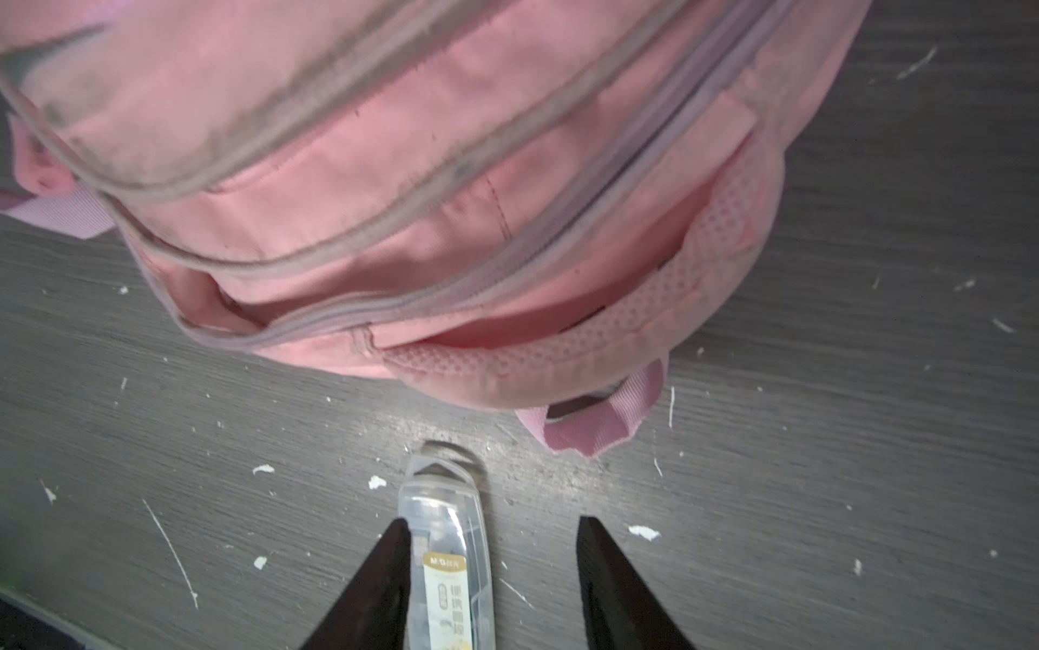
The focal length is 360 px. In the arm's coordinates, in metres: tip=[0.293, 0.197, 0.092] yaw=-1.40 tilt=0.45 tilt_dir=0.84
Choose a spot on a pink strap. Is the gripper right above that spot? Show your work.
Pink strap: pixel (600, 425)
Spot straight below the gripper: (536, 441)
Gap right in the image ≈ 0.025 m
Gap up in the image ≈ 0.004 m
Image right, in the arm's axes = (cos(yaw), sin(yaw)) = (cos(-1.40), sin(-1.40)) = (0.170, -0.985)
Image up, in the arm's axes = (-sin(yaw), cos(yaw)) = (0.985, 0.170)
Move = gap right · image right + gap up · image up = 0.025 · (0.170, -0.985) + 0.004 · (0.985, 0.170) = (0.008, -0.024) m
Target = tip + move = (0.293, 0.197) + (0.008, -0.024) = (0.301, 0.173) m
Length of the move = √(0.008² + (-0.024)²) = 0.025 m
Lined up (within 0.02 m)? 0.025 ≥ 0.02, so no
